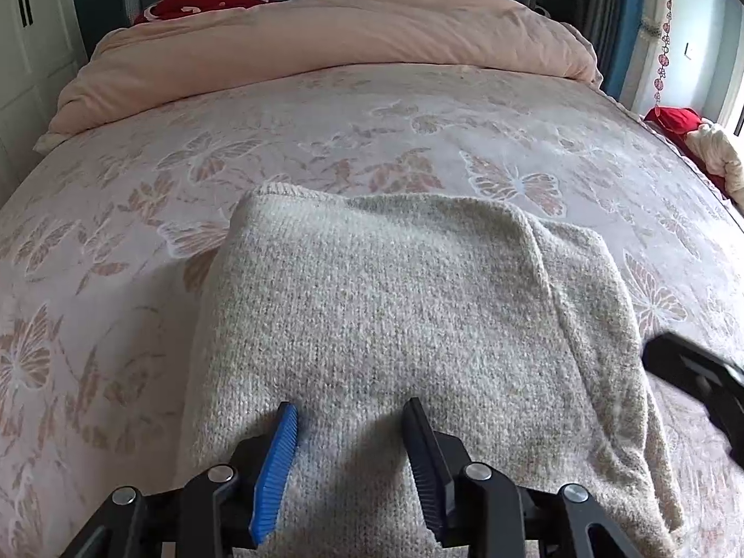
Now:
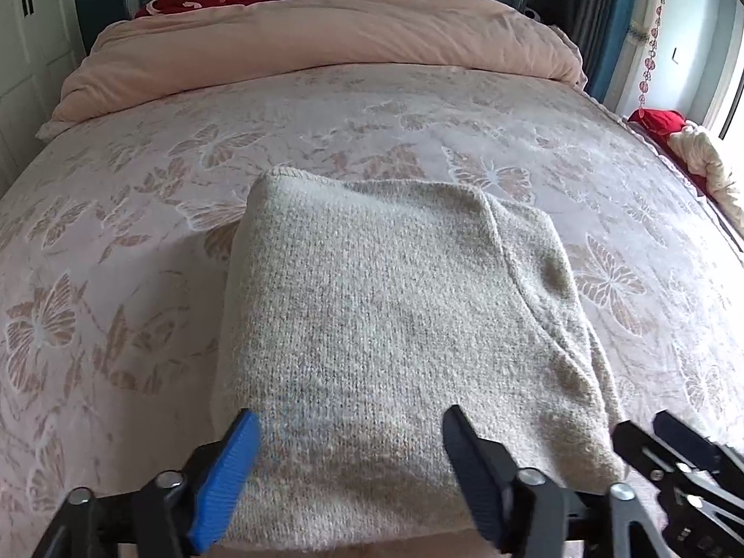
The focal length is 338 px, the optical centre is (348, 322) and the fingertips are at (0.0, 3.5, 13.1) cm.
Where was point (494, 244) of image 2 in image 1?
[540, 283]
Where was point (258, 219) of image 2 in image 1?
[232, 256]
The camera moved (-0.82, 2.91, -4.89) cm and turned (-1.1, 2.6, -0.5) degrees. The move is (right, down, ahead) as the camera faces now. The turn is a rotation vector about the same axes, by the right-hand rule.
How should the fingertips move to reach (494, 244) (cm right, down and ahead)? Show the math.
In image 1: (540, 283)
Lens distortion: too large to triangulate
Depth by eye ≈ 20.4 cm
Right of the camera ≈ 9.7 cm
Down from the camera ≈ -5.2 cm
Offset = (right, down, depth) − fingertips = (9.7, -5.2, 20.4) − (0.0, 3.5, 13.1) = (9.7, -8.7, 7.3) cm
Between the fingers? no
